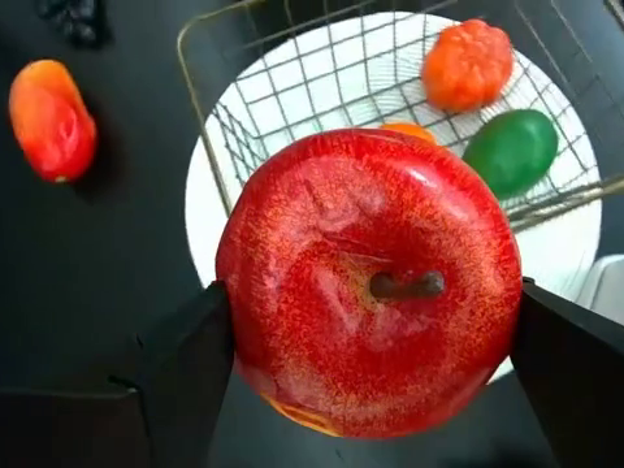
(1) Which has more distance from the camera: the surface at x=224, y=268 or the surface at x=410, y=35?
Solution: The surface at x=410, y=35 is the more distant one.
(2) For the surface at x=74, y=135 and the surface at x=417, y=356, whose distance to the camera is larger?
Solution: The surface at x=74, y=135, by depth.
(3) Answer this for the image: the surface at x=234, y=235 closer to the camera than the surface at x=573, y=48? Return a boolean.
Solution: true
(4) The surface at x=581, y=63 — depth? [millimetres]
Solution: Its depth is about 385 mm.
(5) What's the spatial distance between the surface at x=410, y=35 and the surface at x=224, y=268? [millimetres]
Solution: 393 mm or so.
